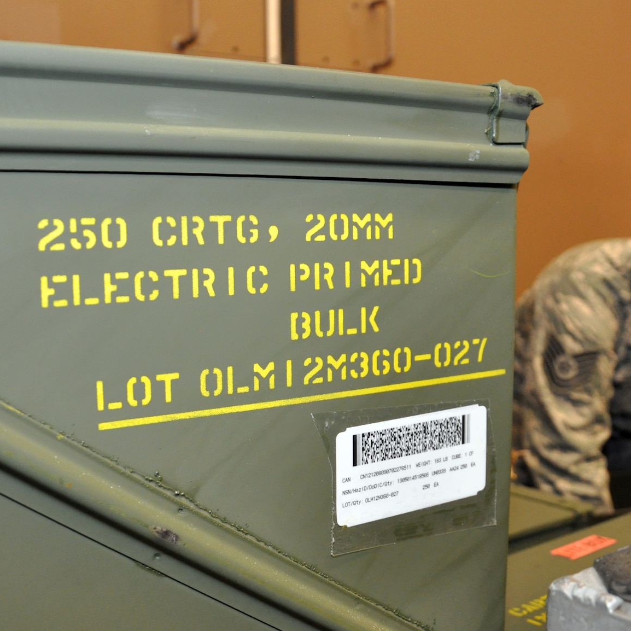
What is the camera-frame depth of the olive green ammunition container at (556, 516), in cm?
114.8
